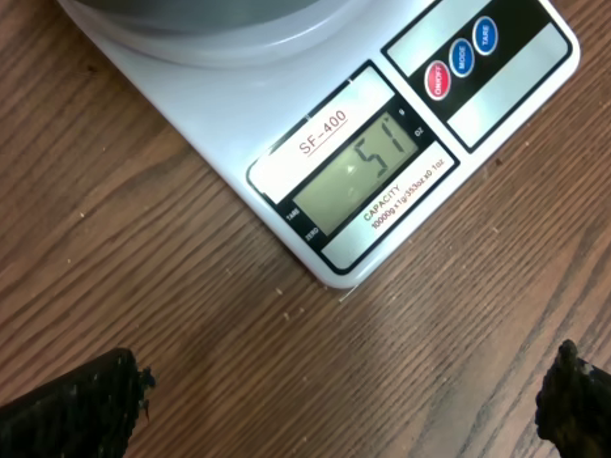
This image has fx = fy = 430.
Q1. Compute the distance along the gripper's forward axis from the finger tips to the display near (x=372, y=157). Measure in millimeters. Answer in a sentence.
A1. The remaining forward travel before the fingers are even with the display near (x=372, y=157) is 90 millimeters.

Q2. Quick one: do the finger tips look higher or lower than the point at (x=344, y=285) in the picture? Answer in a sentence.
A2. In the picture, the finger tips appear lower than the point at (x=344, y=285).

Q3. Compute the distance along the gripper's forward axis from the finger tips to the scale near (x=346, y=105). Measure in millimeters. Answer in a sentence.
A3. The remaining forward travel before the fingers are even with the scale near (x=346, y=105) is 98 millimeters.

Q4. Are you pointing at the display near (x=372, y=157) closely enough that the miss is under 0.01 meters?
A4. nope

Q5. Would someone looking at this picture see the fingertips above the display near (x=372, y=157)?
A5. Nope.

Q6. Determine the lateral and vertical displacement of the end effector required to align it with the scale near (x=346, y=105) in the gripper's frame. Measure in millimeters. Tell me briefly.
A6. Shift 1 millimeter to the left and 41 millimeters up.

